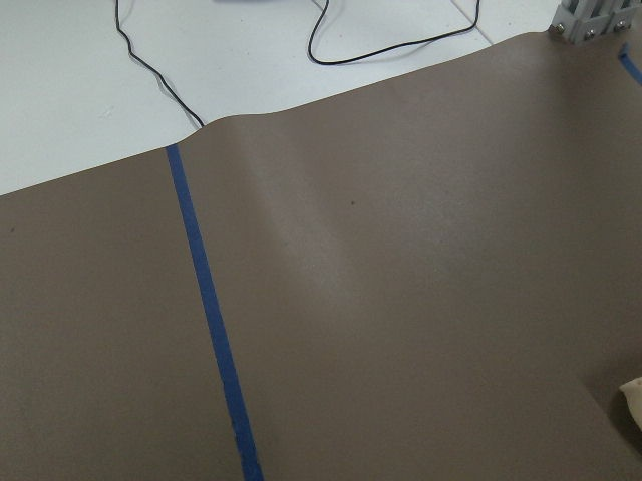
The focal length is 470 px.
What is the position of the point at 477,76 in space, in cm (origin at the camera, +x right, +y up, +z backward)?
(13.9, 14.8, -41.5)

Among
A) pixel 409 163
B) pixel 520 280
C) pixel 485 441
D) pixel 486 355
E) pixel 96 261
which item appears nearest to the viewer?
pixel 485 441

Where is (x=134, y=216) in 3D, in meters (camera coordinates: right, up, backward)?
(-0.144, 0.020, -0.360)

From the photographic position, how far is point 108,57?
25.06 inches

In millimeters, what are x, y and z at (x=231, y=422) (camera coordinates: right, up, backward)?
(-53, -106, -275)

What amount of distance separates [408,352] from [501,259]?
0.094 metres

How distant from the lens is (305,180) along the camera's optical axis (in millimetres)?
367

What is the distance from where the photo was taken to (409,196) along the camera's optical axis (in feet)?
1.155

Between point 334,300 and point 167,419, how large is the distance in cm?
12.6

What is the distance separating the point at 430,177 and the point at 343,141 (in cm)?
7.9

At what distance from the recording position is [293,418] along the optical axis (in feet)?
0.899

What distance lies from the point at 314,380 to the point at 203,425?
0.231 feet

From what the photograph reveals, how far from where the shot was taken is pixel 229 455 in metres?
0.266

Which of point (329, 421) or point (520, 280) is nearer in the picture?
point (329, 421)

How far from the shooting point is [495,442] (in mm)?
260

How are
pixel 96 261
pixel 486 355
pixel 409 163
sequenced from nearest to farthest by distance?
pixel 486 355 → pixel 96 261 → pixel 409 163

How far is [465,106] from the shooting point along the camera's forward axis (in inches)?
15.61

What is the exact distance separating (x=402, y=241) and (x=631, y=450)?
0.179 m

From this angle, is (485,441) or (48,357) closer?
(485,441)

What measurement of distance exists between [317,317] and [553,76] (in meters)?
0.301

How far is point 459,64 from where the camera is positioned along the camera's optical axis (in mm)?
424

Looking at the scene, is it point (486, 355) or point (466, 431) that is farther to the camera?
point (486, 355)

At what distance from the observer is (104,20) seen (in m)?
0.684
